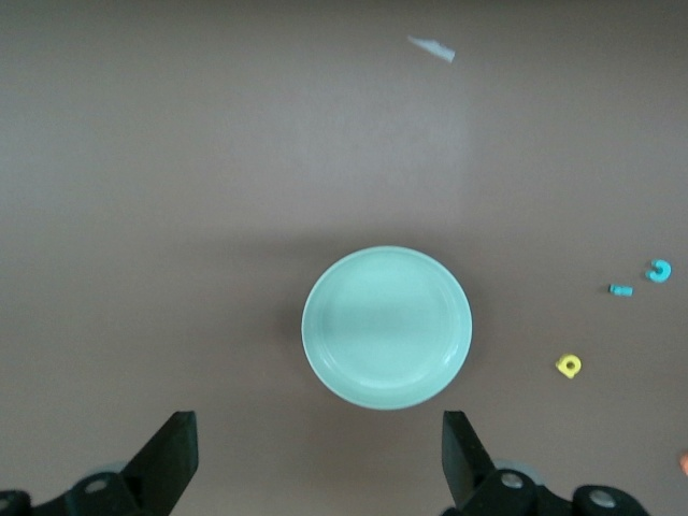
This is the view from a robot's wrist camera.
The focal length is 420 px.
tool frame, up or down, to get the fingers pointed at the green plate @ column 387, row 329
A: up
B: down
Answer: B
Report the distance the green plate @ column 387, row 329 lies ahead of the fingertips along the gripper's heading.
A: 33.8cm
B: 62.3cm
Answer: A
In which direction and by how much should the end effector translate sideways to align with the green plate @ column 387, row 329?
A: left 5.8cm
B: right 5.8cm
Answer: B
